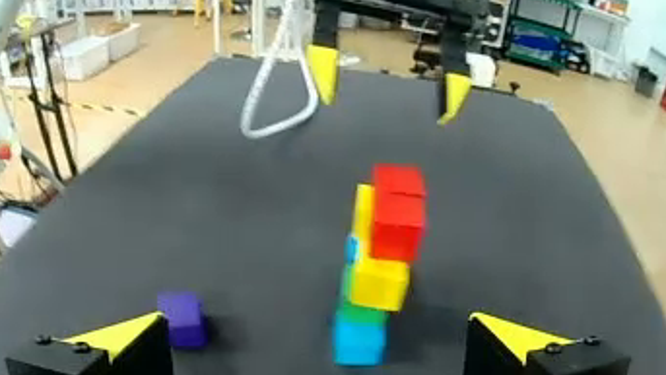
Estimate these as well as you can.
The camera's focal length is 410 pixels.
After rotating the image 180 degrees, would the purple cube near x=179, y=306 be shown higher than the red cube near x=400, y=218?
yes
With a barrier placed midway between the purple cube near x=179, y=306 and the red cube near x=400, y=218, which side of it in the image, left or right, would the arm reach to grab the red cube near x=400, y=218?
right
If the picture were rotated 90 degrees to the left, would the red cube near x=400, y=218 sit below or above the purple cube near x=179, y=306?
above
